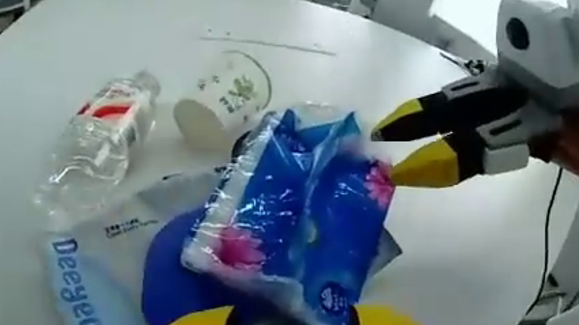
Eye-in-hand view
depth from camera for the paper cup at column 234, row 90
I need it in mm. 233 mm
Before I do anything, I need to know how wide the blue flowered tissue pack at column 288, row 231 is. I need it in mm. 111 mm
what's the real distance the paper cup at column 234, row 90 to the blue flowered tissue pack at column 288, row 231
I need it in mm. 137 mm
